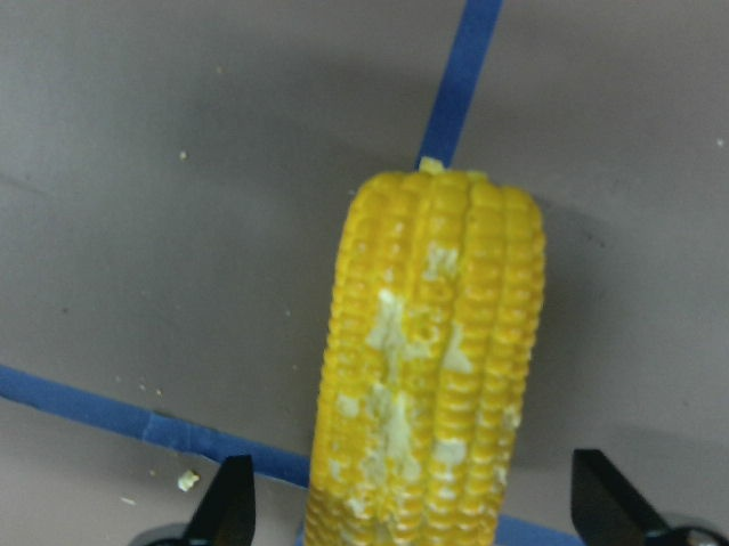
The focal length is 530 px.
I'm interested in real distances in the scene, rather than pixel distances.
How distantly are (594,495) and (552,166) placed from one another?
91 mm

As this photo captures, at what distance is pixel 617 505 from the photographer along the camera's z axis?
118 mm

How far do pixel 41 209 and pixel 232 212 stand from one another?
0.056 meters

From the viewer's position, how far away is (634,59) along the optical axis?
0.154 metres

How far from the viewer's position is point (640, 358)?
6.42 inches

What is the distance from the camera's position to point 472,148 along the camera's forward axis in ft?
0.511

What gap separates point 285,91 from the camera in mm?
154

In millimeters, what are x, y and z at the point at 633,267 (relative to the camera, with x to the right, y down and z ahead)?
(82, -2, 160)

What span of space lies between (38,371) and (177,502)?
0.059m

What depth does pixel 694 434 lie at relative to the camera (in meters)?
0.166

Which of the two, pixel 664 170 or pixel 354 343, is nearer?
pixel 354 343

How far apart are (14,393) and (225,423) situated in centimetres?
6.5

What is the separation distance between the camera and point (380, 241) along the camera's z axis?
117 millimetres

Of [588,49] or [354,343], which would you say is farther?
[588,49]

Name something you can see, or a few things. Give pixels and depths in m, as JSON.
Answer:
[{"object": "corn", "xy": [429, 376], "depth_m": 0.113}]

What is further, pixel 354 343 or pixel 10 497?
pixel 10 497

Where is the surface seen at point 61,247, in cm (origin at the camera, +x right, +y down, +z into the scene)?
(-9.0, -0.7, 15.8)

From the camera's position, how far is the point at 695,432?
6.52 inches
